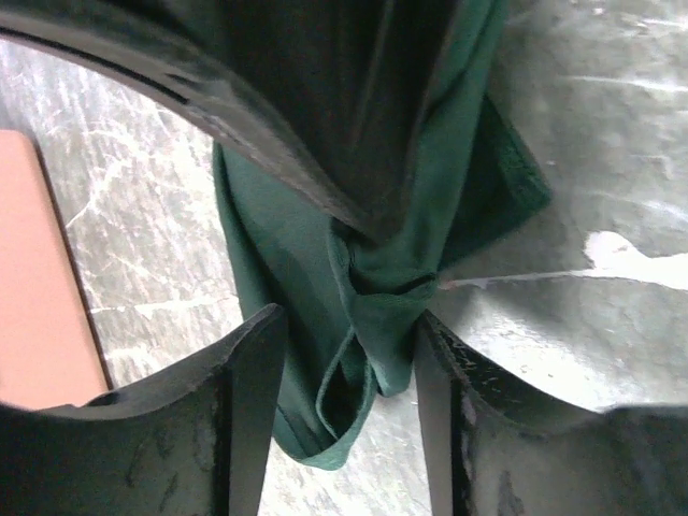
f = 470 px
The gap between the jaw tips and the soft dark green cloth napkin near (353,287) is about 0.9 cm.
